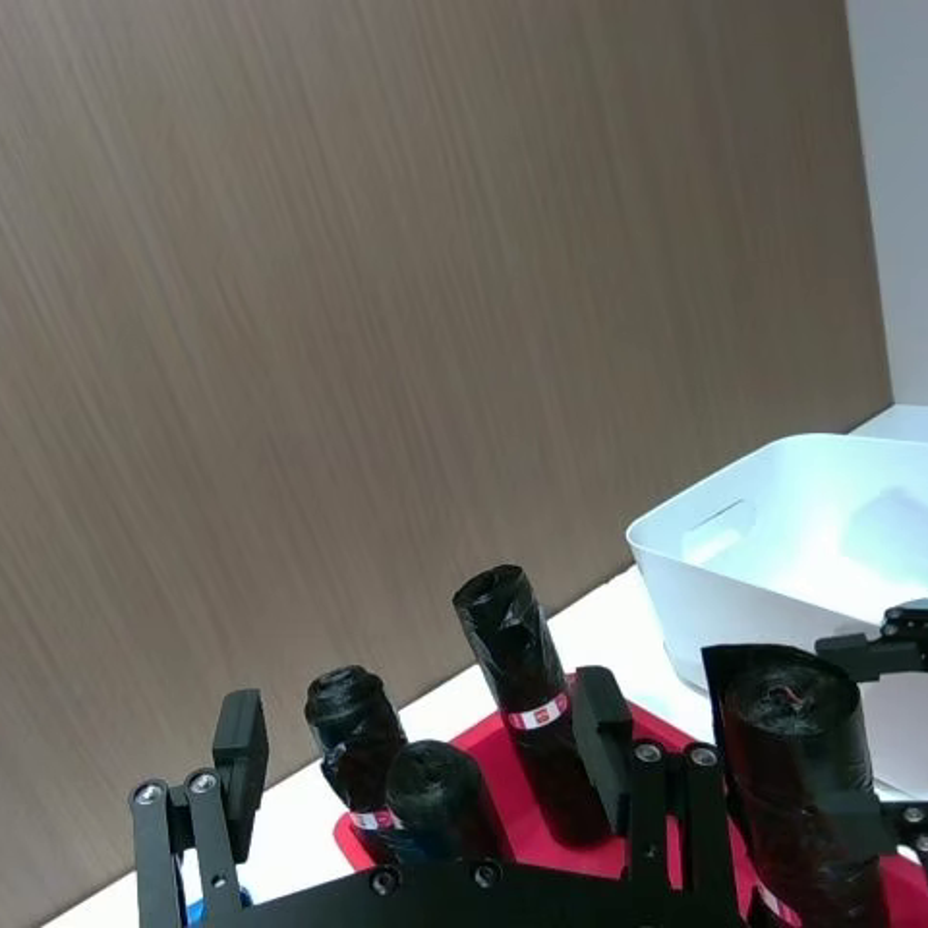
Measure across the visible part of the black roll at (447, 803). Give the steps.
Actual span ≈ 3.6 cm
Edge pixels: (397, 815), (487, 794)
Span in pixels = √((487 - 397)² + (815 - 794)²) = 92 px
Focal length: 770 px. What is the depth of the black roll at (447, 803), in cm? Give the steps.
Distance from the camera = focal length · actual span / span in pixels = 770 · 3.6 / 92 = 30.1 cm
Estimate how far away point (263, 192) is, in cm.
51.5
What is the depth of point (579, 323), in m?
0.64
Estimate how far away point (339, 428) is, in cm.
56.1
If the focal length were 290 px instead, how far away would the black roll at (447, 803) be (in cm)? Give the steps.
Distance from the camera = focal length · actual span / span in pixels = 290 · 3.6 / 92 = 11.3 cm
